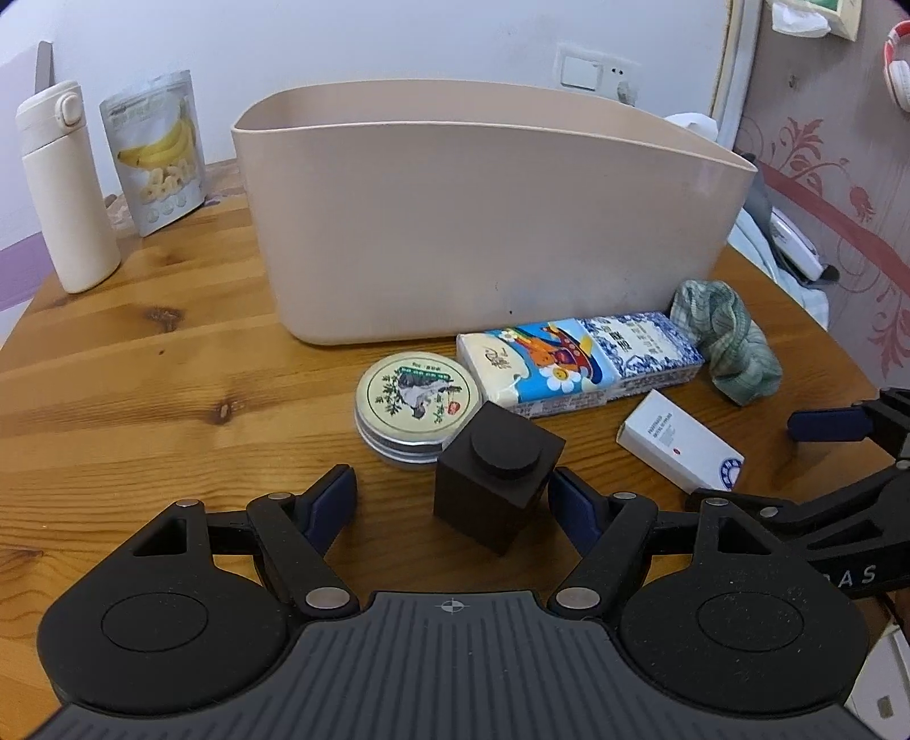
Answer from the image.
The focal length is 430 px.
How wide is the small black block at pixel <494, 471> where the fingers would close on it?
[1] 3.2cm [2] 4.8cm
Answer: 1
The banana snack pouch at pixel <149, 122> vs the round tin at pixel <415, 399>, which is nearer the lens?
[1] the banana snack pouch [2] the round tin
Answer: 2
